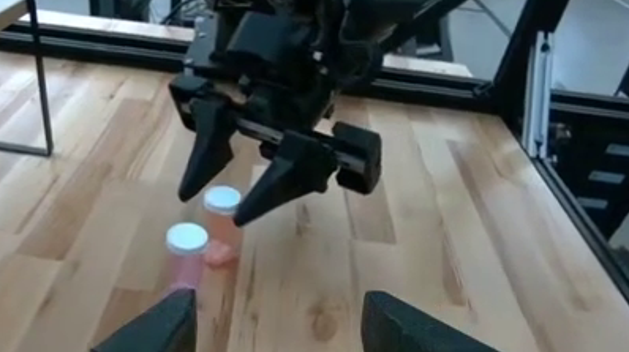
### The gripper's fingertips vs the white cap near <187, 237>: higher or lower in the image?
lower

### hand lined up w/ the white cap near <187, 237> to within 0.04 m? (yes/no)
no

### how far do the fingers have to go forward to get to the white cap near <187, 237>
8.2 in

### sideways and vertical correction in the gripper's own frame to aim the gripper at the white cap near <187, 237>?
1.8 in to the left, 2.5 in down

